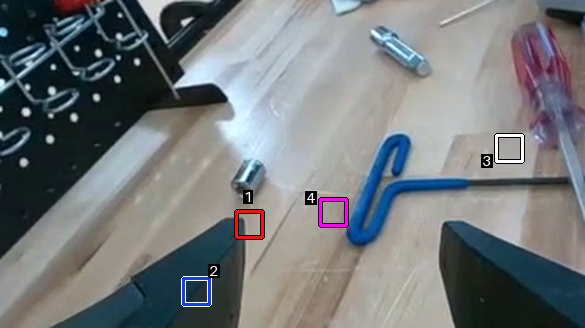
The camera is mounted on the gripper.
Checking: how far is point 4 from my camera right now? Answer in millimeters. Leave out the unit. 276
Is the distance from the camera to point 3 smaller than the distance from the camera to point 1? Yep
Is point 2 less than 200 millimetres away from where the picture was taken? Yep
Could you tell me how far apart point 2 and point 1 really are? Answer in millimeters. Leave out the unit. 227
